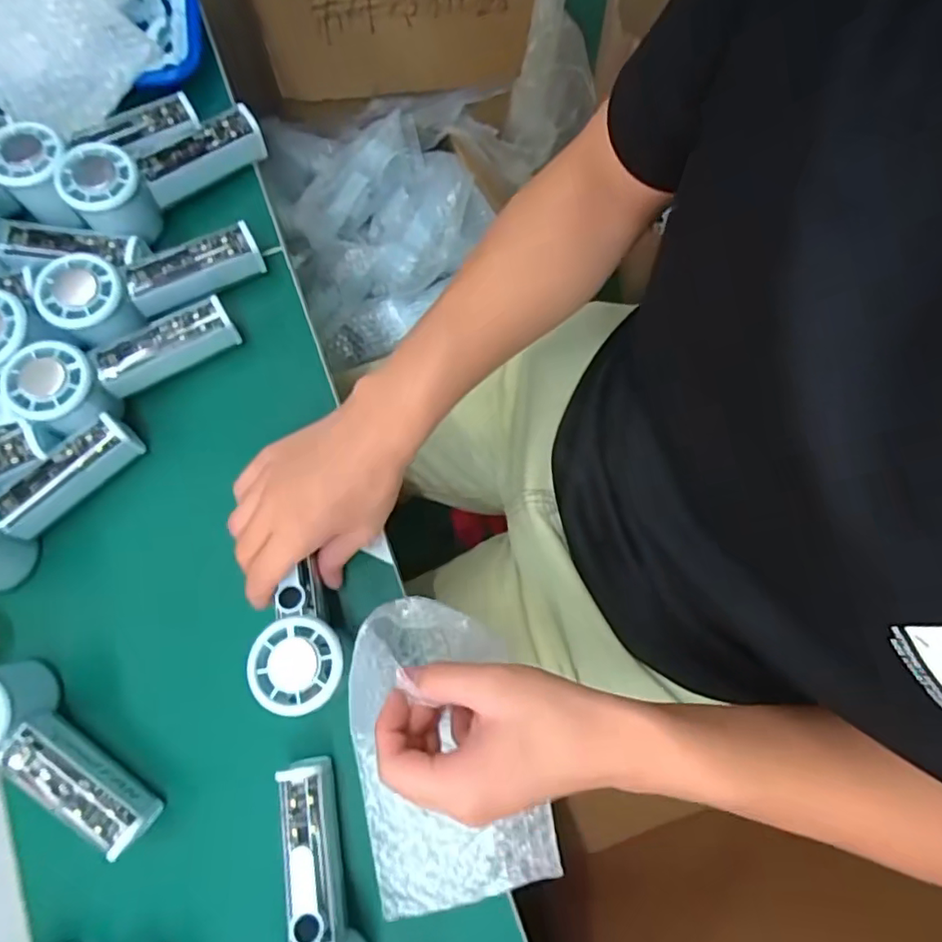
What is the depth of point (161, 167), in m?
0.432
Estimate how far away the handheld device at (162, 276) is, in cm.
43.7
